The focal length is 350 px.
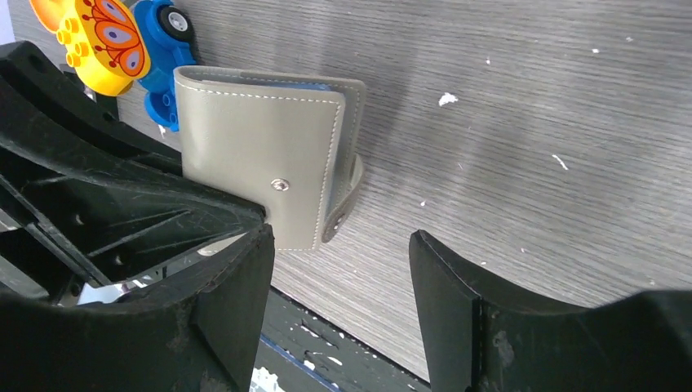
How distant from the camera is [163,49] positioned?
268 millimetres

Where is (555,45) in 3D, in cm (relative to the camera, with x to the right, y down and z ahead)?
(9.6, -7.0, 16.2)

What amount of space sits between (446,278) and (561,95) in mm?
122

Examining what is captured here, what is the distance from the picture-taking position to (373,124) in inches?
8.71

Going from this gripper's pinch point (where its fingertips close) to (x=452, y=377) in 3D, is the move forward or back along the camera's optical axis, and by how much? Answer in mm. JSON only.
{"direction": "back", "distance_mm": 57}

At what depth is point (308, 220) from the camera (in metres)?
0.193

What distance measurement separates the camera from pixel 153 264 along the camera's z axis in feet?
0.582

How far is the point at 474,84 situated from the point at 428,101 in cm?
2.6

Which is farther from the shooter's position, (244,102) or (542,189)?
(542,189)

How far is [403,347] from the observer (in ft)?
0.843

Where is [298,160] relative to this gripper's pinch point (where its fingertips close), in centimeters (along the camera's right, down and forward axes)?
(-2.0, -3.4, 1.5)

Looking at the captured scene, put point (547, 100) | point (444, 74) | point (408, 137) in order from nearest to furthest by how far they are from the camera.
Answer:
1. point (547, 100)
2. point (444, 74)
3. point (408, 137)

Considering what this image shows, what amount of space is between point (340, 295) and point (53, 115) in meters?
0.207

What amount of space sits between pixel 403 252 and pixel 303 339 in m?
0.141

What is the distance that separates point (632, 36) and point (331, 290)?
0.770ft

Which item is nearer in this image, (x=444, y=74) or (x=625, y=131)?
(x=625, y=131)

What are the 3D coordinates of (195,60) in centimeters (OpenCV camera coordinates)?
(-12.7, -11.3, 29.1)

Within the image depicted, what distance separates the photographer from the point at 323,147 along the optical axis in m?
0.161

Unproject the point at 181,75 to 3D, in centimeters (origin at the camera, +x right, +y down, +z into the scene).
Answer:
(-6.6, -4.8, 14.0)

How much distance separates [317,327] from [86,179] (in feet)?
0.705

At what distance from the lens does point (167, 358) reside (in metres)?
0.064

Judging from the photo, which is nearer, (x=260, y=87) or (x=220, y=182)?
(x=260, y=87)

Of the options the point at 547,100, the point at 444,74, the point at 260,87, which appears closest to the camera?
the point at 260,87

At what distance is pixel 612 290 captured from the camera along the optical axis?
0.176 metres

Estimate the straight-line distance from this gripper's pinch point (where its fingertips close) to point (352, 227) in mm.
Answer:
103

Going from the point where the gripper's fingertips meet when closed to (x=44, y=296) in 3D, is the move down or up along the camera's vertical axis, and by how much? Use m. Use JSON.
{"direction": "down", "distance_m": 0.026}

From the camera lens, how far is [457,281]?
0.090 m
